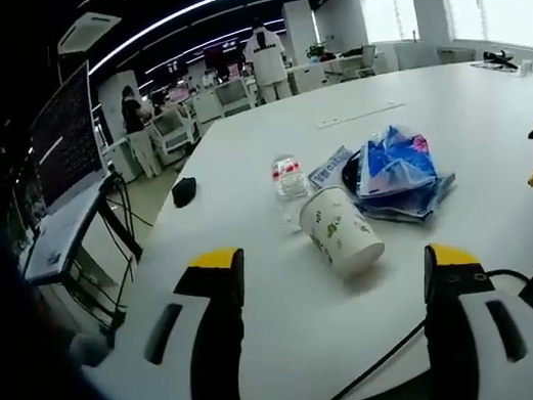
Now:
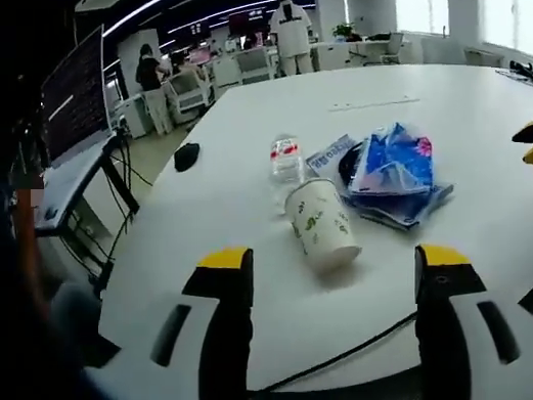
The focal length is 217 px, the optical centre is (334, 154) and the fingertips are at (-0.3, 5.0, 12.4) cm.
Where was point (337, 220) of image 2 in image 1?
[356, 222]
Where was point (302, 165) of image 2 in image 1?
[306, 180]
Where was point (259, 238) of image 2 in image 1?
[276, 258]
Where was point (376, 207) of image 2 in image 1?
[388, 206]
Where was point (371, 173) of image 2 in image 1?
[377, 175]
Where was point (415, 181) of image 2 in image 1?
[419, 175]
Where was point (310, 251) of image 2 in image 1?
[335, 257]
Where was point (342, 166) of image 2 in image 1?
[344, 176]
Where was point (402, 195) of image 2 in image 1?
[410, 190]
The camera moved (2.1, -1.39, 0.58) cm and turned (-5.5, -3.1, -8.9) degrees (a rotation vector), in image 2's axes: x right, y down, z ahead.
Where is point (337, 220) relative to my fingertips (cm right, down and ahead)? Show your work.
In image 1: (356, 222)
Lens distortion: small
Without the rotation = (356, 222) rotated by (5.5, 3.1, 8.9) degrees = (358, 204)
Disparity in x = 358 - 337 = 21 px
Pixels from centre = 358 - 334 = 24 px
Depth = (focal length * move right - pixels from centre * move ahead) / disparity = (217 * 2.1 - 24 * 0.58) / 21 = (455.7 - 13.92) / 21 = 441.78 / 21 = 21.0 cm
Right of the camera ~ 0.3 cm
Down from the camera ~ 6.6 cm
Offset = (right, down, depth) - fingertips = (0.3, 6.6, 21.0) - (-0.3, 5.0, 12.4) = (0.6, 1.6, 8.6) cm
Between the fingers? no
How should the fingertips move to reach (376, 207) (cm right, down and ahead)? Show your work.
In image 1: (388, 206)
Lens distortion: small
Without the rotation = (388, 206) rotated by (5.5, 3.1, 8.9) degrees = (392, 194)
Disparity in x = 392 - 376 = 16 px
Pixels from centre = 392 - 334 = 58 px
Depth = (focal length * move right - pixels from centre * move ahead) / disparity = (217 * 2.1 - 58 * 0.58) / 16 = (455.7 - 33.64) / 16 = 422.06 / 16 = 26.4 cm
Right of the camera ~ 5.4 cm
Down from the camera ~ 6.6 cm
Offset = (right, down, depth) - fingertips = (5.4, 6.6, 26.4) - (-0.3, 5.0, 12.4) = (5.7, 1.6, 14.0) cm
Between the fingers? no
